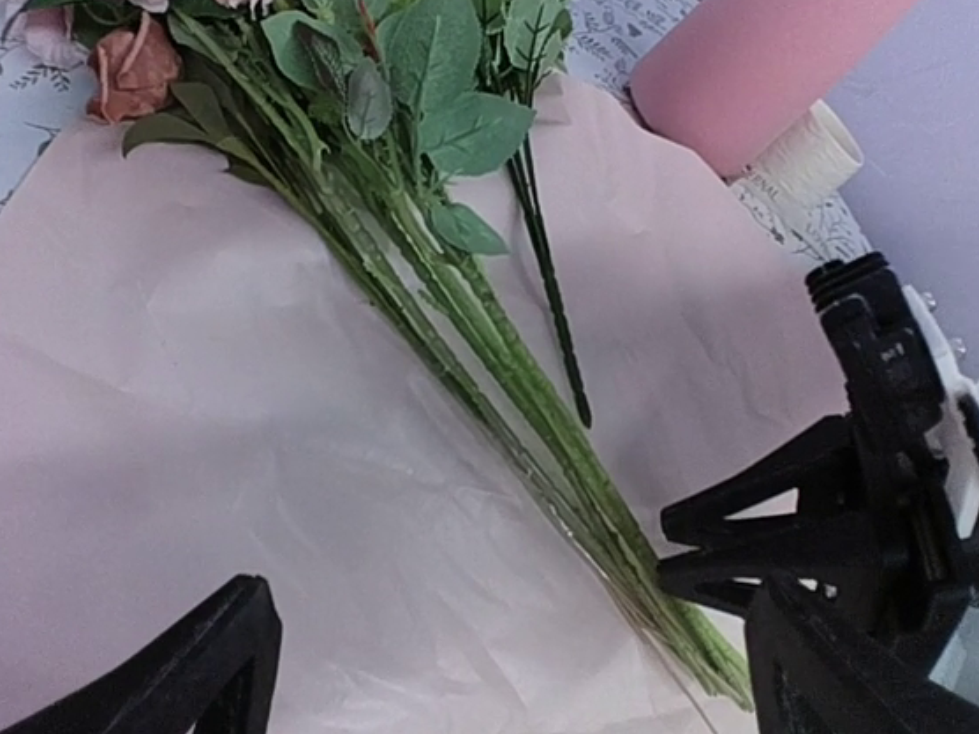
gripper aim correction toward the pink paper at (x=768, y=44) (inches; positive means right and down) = (+6.9, -3.9)
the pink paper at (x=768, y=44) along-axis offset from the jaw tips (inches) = 13.3
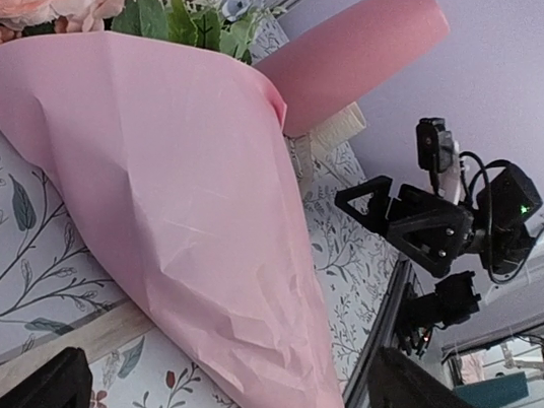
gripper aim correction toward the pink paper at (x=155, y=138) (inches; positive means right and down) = (-1.5, -1.6)
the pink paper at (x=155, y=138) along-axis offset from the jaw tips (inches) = 4.1
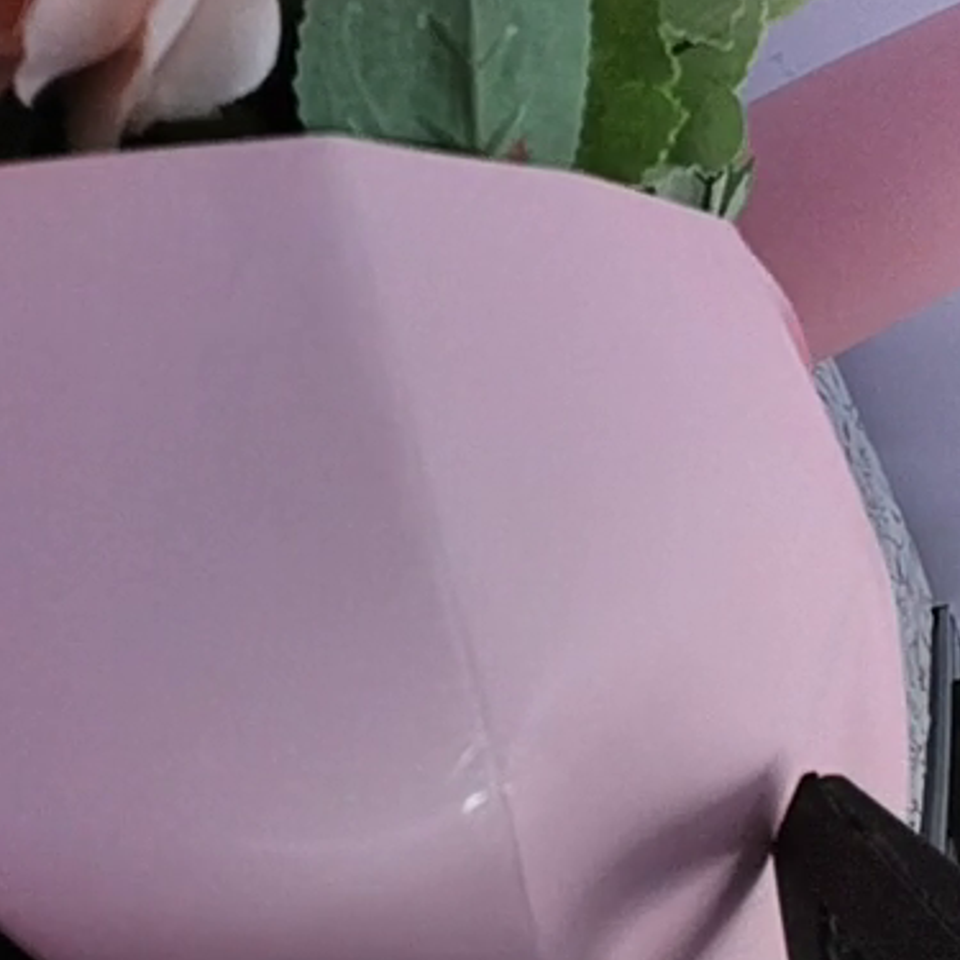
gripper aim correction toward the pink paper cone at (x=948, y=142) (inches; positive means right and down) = (+7.8, -2.0)
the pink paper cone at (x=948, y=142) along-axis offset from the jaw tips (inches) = 9.4
